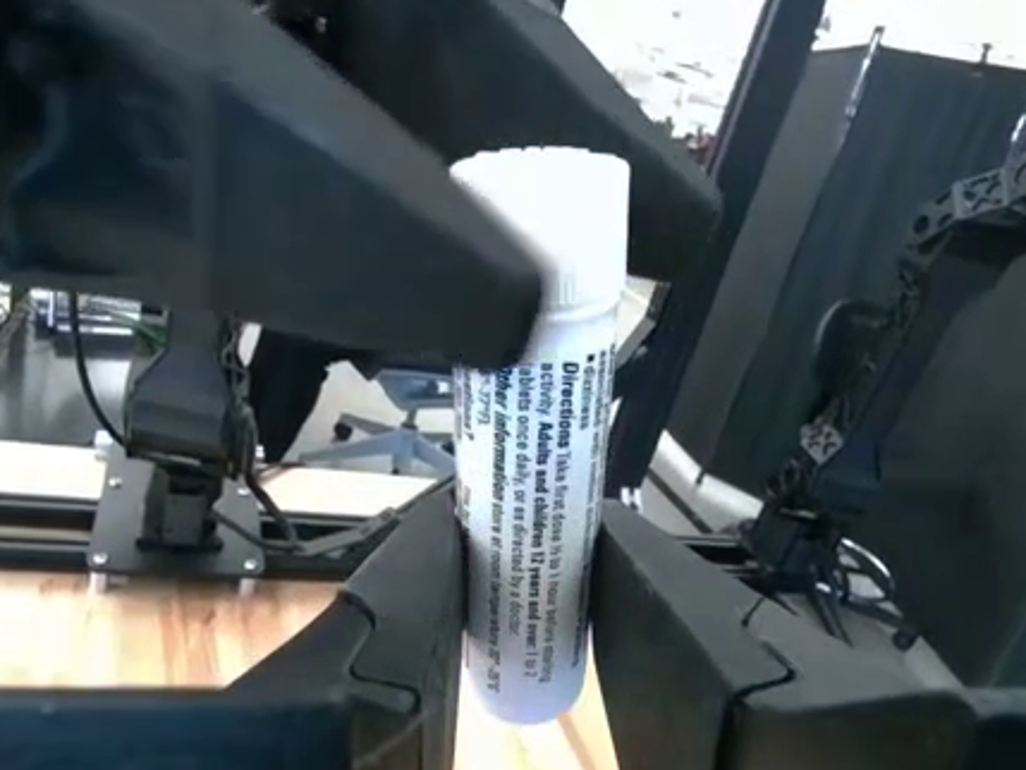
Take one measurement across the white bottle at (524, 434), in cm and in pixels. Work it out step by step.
True size ~ 1.7 cm
Edges: (458, 432), (606, 437)
Apparent size = sqrt((606 - 458)**2 + (437 - 432)**2) = 148 px
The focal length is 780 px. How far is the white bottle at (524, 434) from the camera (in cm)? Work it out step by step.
Distance from the camera = focal length * true size / apparent size = 780 * 1.7 / 148 = 9.0 cm
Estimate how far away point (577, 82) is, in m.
0.098
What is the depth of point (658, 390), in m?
0.634
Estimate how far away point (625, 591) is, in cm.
8.6
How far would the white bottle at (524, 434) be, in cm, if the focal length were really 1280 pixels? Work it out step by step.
Distance from the camera = focal length * true size / apparent size = 1280 * 1.7 / 148 = 14.7 cm
